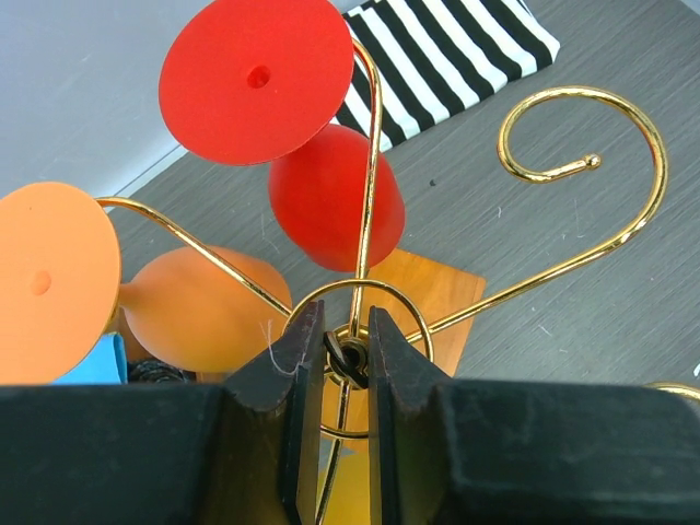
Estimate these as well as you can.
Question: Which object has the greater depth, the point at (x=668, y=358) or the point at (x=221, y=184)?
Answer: The point at (x=221, y=184)

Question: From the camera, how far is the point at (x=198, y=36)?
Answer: 16.1 centimeters

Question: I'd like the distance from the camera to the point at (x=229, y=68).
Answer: 15.7 centimeters

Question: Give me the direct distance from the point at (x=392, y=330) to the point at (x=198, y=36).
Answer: 13.3 centimeters

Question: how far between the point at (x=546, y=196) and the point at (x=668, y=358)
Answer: 20.4 centimeters

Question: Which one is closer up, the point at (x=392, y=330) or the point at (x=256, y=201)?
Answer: The point at (x=392, y=330)

